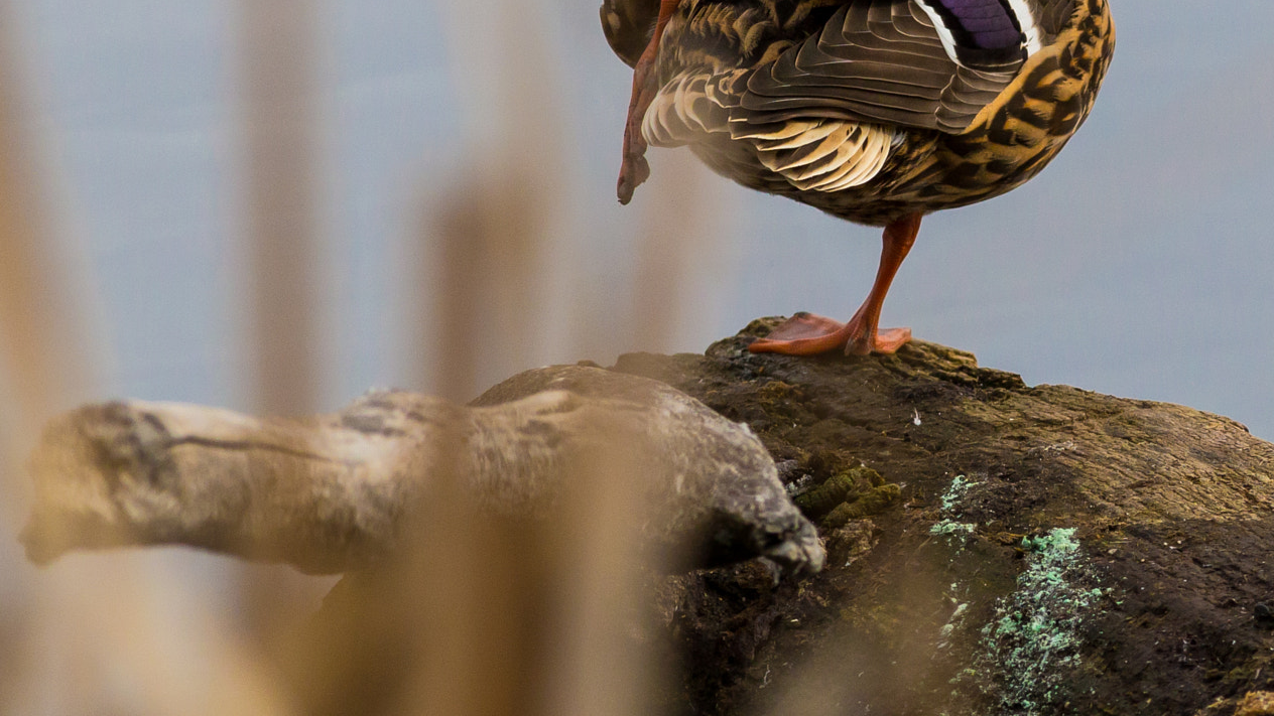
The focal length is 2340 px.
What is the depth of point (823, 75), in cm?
140.5
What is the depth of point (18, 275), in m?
0.66
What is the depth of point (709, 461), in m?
1.20
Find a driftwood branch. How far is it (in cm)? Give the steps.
Location: (394, 464)
Edge pixels: (35, 477), (772, 471)
Size in the image = sqrt((772 - 35)**2 + (477 - 471)**2) = 737 px
Physical size ~ 29.0 cm
Depth = focal length * physical size / size in the image = 2340 * 29.0 / 737 = 92.1 cm
